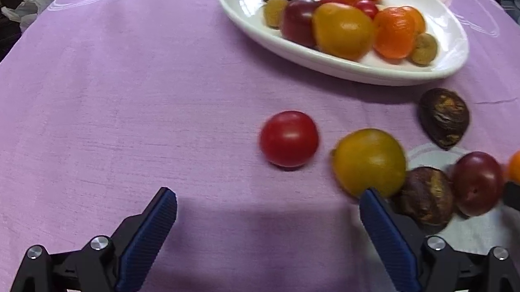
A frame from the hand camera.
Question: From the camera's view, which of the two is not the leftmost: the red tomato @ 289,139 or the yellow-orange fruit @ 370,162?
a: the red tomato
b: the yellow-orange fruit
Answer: b

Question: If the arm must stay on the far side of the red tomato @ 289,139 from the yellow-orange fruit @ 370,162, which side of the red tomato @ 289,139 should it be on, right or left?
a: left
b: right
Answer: a

